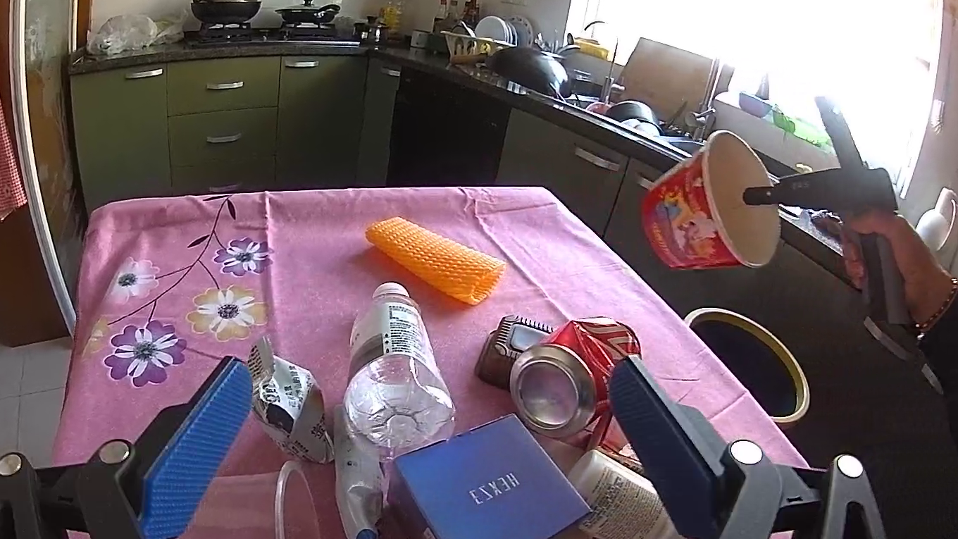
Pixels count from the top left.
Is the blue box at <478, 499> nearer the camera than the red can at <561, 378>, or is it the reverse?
blue box
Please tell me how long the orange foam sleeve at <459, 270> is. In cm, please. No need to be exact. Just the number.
15
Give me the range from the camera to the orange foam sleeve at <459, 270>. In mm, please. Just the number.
408
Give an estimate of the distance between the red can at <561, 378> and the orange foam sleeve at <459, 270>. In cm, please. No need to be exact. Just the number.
18
